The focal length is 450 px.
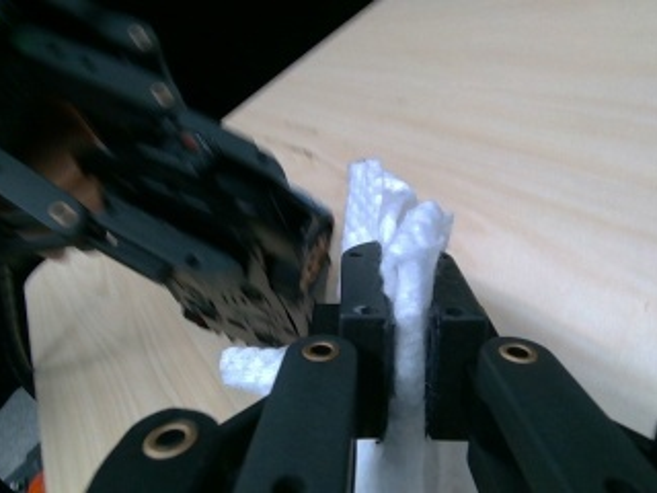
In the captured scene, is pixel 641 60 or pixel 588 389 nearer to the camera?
pixel 588 389

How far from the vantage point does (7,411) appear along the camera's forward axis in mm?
1268

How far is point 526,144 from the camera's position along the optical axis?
10.17 inches

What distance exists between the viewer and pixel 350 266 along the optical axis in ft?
0.298

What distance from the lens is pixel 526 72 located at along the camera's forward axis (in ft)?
1.012

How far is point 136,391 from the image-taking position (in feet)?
0.879

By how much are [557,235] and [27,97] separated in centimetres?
21.8

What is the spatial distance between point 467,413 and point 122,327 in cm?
30.0

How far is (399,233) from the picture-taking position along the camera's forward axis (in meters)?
0.096

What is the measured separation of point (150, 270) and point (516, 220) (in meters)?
0.176

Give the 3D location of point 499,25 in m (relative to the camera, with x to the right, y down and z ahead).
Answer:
(0.147, -0.189, 0.374)

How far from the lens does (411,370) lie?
8.2cm

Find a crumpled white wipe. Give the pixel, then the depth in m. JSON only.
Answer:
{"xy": [397, 220], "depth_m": 0.103}

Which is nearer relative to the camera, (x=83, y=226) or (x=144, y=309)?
(x=83, y=226)

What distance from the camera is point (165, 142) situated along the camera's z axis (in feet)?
0.460

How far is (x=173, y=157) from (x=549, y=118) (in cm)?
22.7

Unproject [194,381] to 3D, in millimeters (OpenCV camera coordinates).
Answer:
(-75, 75, 252)

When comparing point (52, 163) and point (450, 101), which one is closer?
point (52, 163)
